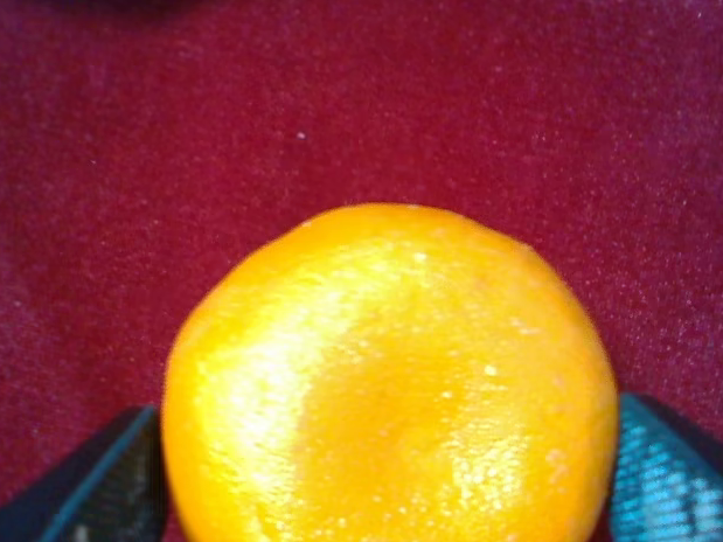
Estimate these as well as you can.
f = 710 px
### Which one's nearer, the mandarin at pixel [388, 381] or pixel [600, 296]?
mandarin at pixel [388, 381]

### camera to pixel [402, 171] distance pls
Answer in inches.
6.3

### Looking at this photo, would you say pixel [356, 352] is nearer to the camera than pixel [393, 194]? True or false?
True

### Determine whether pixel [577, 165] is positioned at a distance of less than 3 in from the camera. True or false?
False

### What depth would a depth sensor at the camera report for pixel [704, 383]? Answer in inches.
6.2

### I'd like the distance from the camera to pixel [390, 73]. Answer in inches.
6.4

